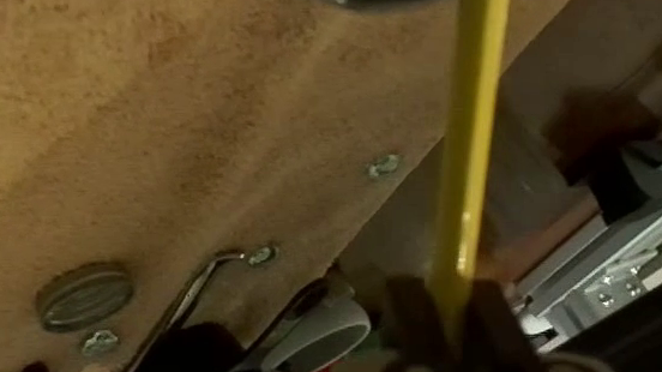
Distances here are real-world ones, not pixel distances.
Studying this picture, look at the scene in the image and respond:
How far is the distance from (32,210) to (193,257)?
0.366ft

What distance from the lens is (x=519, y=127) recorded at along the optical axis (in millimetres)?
561

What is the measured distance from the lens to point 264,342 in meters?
0.502

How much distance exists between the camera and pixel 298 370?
1.947 feet

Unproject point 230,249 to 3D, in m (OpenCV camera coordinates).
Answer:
(-0.049, 0.031, 0.428)

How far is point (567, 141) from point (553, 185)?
68 millimetres

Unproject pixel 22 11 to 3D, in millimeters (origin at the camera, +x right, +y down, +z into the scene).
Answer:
(-82, -46, 231)

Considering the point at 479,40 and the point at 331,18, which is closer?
the point at 479,40

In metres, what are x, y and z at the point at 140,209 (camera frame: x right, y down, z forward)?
(-0.077, 0.010, 0.352)

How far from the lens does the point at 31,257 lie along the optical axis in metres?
0.339

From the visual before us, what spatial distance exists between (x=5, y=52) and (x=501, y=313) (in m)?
0.160

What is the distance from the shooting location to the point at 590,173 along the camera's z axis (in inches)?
25.99

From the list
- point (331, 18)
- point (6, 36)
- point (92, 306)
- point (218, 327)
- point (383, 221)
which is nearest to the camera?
point (6, 36)

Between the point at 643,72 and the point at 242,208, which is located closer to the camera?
the point at 242,208

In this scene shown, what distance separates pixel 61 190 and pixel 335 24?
11.3 cm

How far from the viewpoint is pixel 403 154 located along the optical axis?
0.436m

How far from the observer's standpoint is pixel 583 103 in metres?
0.560

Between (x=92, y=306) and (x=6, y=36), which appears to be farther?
(x=92, y=306)

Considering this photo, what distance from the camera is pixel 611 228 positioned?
70.6cm

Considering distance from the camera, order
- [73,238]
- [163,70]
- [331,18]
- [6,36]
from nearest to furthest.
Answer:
[6,36] → [163,70] → [331,18] → [73,238]

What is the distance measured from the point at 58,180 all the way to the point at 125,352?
191mm

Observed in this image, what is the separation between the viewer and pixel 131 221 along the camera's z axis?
0.355m

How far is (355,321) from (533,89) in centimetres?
18.9
